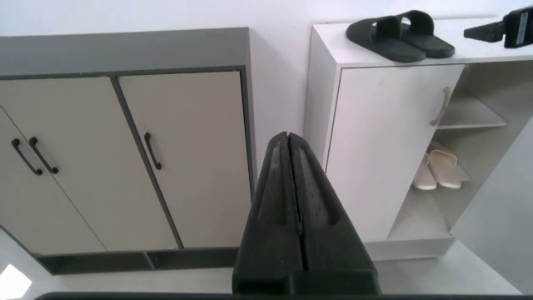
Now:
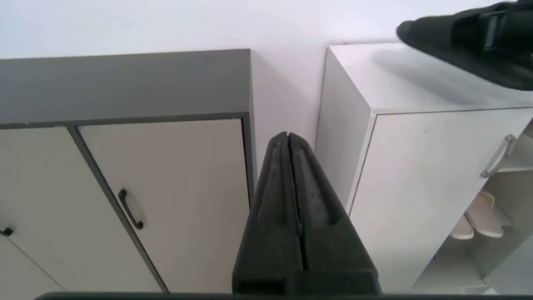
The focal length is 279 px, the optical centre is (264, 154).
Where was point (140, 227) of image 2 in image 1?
[159, 167]
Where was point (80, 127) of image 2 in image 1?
[119, 77]
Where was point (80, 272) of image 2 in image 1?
[106, 215]
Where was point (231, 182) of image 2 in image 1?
[232, 127]
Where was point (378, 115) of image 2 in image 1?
[342, 68]
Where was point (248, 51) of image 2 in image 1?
[247, 29]
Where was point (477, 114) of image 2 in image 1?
[418, 69]
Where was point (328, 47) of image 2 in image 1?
[312, 26]
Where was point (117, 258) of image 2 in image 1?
[138, 200]
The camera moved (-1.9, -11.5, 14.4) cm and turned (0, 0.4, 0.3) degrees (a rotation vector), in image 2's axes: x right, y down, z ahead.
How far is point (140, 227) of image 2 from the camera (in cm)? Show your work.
Same point in image 1: (159, 167)
Lens distortion: small
With the camera's turn undone = (159, 167) rotated by (0, -0.4, -0.3) degrees = (157, 168)
Parallax in y = 168 - 227 = -59 px
Pixels from centre = 168 - 154 = 14 px
Depth = (focal length * move down - pixels from centre * move ahead) / parallax = (279 * (-11.5) - 14 * 14.4) / (-59) = (-3208.5 - 201.6) / (-59) = -3410.1 / (-59) = 57.8 cm
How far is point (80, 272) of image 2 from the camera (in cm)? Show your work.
Same point in image 1: (106, 215)
Lens distortion: small
With the camera's turn undone = (106, 215) rotated by (0, -0.4, -0.3) degrees = (104, 216)
Parallax in y = 216 - 272 = -56 px
Pixels from centre = 216 - 154 = 62 px
Depth = (focal length * move down - pixels from centre * move ahead) / parallax = (279 * (-11.5) - 62 * 14.4) / (-56) = (-3208.5 - 892.8) / (-56) = -4101.3 / (-56) = 73.2 cm
